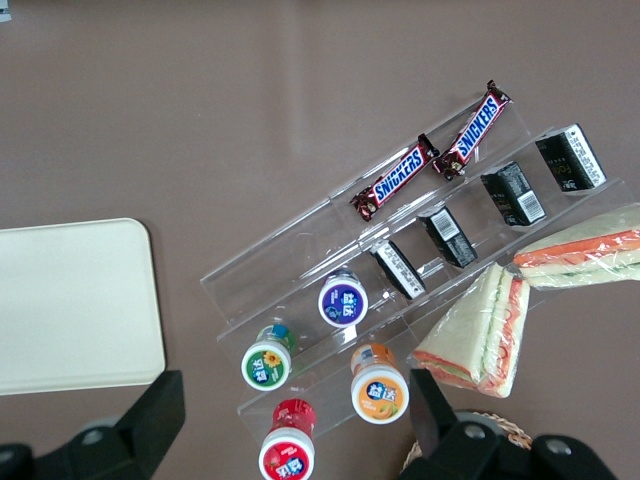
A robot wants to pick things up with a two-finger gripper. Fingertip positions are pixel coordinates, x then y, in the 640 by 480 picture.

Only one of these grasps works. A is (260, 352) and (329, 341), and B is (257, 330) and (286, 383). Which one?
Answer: B

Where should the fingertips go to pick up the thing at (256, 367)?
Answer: [[241, 344], [297, 371]]

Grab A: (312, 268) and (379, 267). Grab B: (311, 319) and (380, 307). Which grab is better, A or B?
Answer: B

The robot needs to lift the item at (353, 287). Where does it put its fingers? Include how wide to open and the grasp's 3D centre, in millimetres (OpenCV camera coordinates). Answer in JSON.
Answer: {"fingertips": [[311, 298], [374, 296]], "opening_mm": 74, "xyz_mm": [22, 67, 455]}

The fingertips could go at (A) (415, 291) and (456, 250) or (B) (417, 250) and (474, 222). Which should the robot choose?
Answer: B

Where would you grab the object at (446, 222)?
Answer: [[427, 247], [462, 224]]

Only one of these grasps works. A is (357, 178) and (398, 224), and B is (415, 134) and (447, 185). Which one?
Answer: B

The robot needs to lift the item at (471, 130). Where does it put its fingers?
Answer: [[413, 135], [450, 184]]

